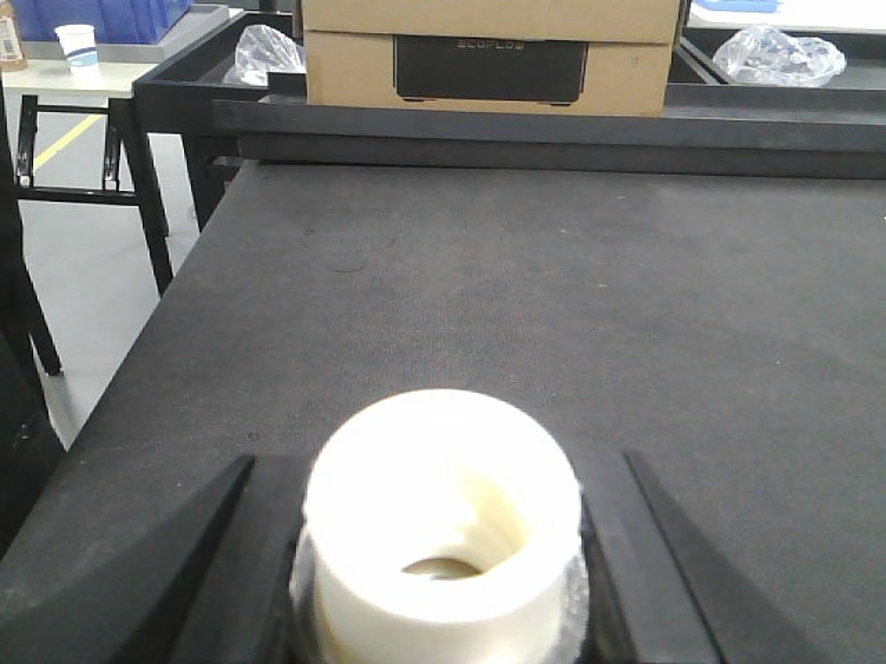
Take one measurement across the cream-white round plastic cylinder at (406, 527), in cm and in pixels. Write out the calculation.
True span ~ 3.5 cm
Opposite edges: (306, 527), (579, 527)
Apparent span = 579 - 306 = 273 px
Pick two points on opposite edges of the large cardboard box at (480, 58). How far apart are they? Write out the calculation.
True span ~ 45.4 cm
Opposite edges: (308, 58), (669, 58)
Apparent span = 669 - 308 = 361 px
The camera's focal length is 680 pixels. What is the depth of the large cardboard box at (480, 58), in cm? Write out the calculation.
Distance = focal length * true span / apparent span = 680 * 45.4 / 361 = 85.5 cm
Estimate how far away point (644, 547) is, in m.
0.09
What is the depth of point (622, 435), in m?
0.52
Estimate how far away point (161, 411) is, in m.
0.53
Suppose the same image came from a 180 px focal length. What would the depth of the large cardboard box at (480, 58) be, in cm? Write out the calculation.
Distance = focal length * true span / apparent span = 180 * 45.4 / 361 = 22.6 cm
